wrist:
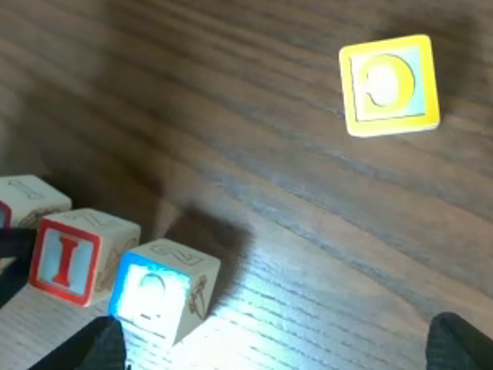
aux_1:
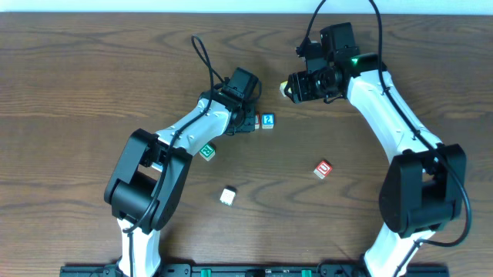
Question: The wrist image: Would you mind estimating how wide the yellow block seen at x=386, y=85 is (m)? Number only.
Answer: 0.029

